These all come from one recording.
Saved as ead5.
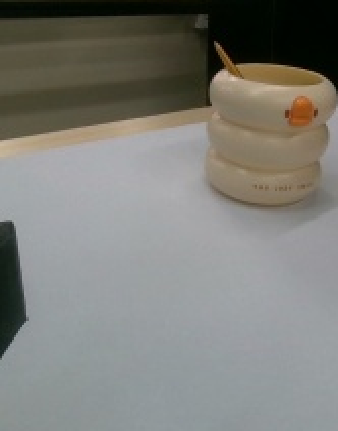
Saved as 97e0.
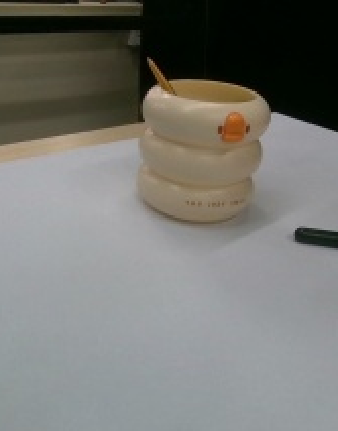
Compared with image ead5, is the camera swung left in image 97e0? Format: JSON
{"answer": "no"}
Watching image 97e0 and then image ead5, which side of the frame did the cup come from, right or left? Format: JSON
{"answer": "left"}
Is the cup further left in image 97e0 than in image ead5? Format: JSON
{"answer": "yes"}
